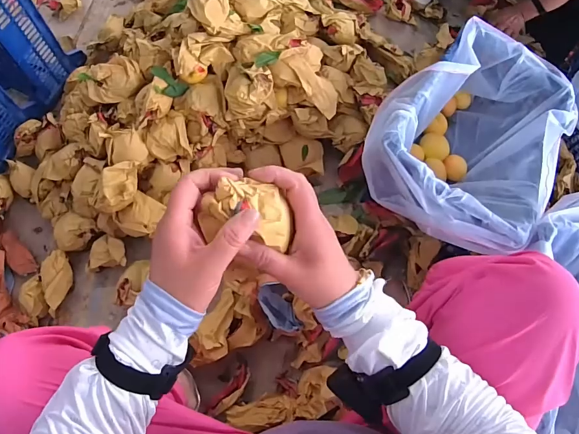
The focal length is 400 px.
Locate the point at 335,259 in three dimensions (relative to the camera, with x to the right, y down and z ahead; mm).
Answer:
(40, 36, 343)

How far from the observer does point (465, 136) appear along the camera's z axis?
2.886 ft

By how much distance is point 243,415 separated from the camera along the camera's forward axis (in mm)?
665

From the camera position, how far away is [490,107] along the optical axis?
0.89 m

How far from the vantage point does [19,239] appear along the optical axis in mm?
791

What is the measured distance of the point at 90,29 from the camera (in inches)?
40.23

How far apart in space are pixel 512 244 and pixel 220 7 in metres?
0.66

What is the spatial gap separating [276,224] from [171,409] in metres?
0.28

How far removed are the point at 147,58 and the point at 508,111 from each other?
0.83 m

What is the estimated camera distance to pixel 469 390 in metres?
0.32

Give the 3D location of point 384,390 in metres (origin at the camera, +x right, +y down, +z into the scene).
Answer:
(0.093, 0.161, 0.343)

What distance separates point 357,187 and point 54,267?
2.207 feet

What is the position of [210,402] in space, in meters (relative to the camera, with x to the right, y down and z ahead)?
(-0.146, 0.351, 0.685)

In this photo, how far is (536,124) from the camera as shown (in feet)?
2.47

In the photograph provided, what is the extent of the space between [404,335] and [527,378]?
0.15m

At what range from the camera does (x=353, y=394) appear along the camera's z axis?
372mm

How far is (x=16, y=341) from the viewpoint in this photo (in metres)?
0.31
